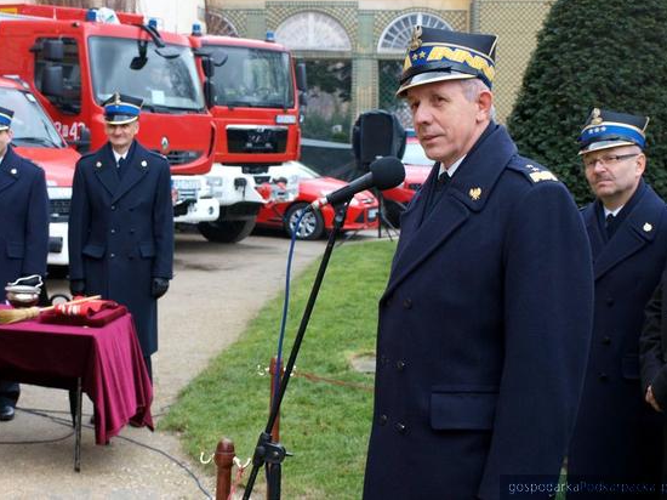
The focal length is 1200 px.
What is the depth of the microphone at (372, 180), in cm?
341.6
